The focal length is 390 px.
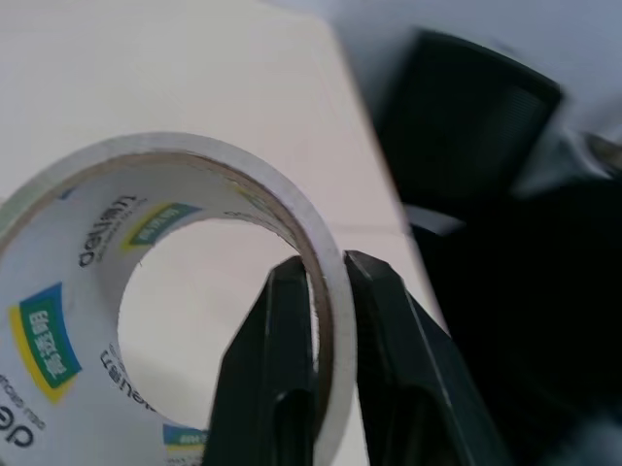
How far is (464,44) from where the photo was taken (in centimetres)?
79.0

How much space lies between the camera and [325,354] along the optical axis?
72mm

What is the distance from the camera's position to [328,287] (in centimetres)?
7.3

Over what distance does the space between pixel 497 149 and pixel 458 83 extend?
7.63 inches

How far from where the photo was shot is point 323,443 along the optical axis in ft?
0.221

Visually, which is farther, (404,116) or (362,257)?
(404,116)

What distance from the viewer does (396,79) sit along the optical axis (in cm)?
85.2

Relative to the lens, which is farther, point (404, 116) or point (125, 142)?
point (404, 116)

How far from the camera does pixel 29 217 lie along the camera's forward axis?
0.074 meters

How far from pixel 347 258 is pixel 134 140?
0.164 feet

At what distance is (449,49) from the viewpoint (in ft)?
2.600

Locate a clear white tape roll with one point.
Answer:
(146, 291)

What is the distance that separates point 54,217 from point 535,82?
0.977m

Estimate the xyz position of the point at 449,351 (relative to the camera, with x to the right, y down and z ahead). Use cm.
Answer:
(2.4, 2.0, 6.3)

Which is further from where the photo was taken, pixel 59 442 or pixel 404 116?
pixel 404 116

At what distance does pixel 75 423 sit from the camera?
0.284 ft

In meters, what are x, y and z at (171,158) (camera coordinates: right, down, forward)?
(-0.027, -0.015, 0.076)

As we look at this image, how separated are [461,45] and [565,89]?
0.301m
